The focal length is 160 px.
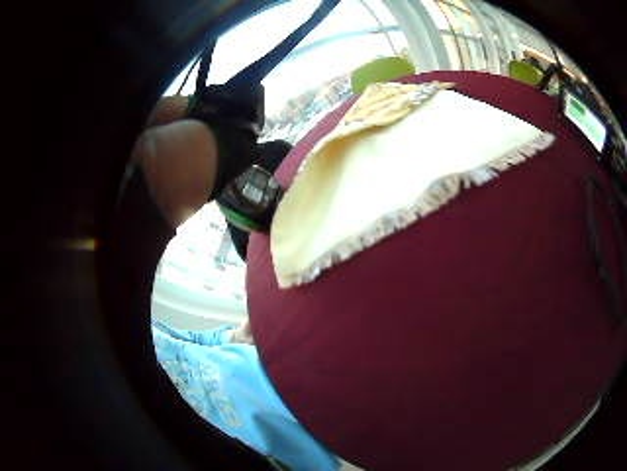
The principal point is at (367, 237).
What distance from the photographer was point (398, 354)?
0.093 m

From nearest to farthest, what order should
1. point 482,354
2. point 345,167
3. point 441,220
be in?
point 482,354 → point 441,220 → point 345,167

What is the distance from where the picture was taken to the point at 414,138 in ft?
0.538

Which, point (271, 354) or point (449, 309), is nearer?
point (449, 309)

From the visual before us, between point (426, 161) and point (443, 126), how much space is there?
0.072 meters

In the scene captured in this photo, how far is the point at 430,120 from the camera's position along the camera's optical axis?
0.167 metres

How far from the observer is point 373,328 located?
4.34 inches

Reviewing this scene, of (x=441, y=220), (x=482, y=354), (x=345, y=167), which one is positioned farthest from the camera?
(x=345, y=167)

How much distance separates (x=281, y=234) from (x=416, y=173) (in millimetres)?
170

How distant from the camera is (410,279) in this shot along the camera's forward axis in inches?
4.45

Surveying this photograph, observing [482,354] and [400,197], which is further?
[400,197]

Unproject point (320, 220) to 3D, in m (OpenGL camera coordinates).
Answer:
(-0.050, 0.018, -0.165)

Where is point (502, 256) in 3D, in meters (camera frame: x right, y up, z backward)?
(0.095, -0.013, -0.086)

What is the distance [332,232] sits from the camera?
15.1 centimetres

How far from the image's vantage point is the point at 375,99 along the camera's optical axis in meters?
0.256

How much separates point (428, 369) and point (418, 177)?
0.520ft

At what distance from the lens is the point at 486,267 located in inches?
3.52

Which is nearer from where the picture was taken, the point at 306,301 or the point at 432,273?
the point at 432,273

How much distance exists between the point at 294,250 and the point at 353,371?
13.5 cm

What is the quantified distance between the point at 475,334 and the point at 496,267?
0.047 m

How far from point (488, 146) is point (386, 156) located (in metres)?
0.116

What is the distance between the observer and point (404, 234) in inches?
5.12

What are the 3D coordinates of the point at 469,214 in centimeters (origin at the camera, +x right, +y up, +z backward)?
(8.0, 1.8, -11.0)
